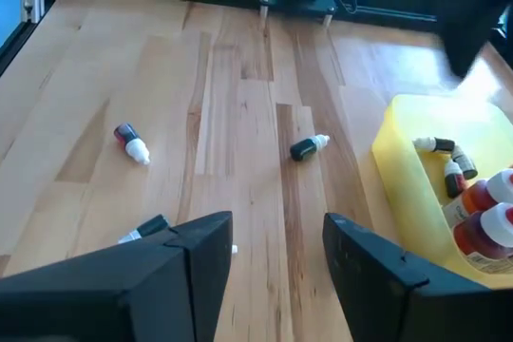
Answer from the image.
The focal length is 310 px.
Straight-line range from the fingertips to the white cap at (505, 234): 18 centimeters.
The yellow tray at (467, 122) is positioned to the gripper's right.
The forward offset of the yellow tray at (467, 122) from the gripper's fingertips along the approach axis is 24 centimeters.
